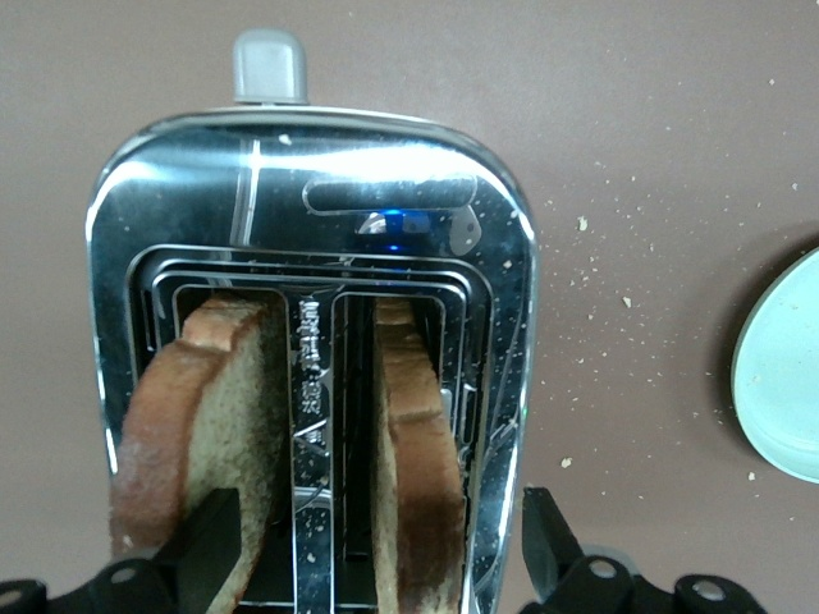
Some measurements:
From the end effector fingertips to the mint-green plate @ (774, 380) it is 34 cm.
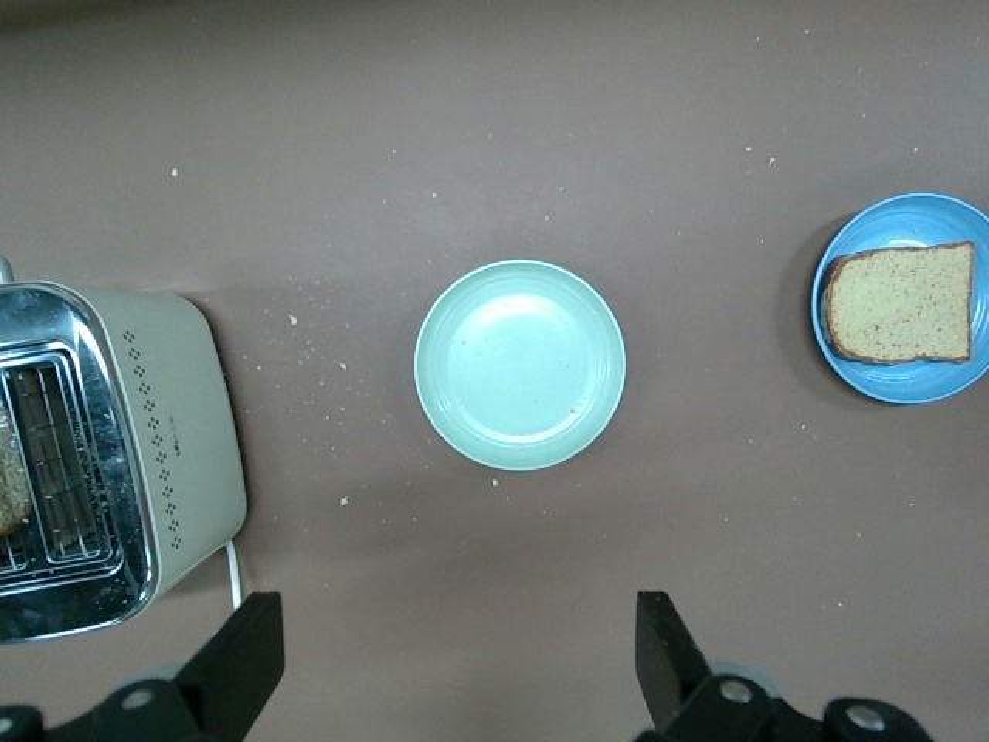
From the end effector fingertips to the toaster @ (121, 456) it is 35 cm.
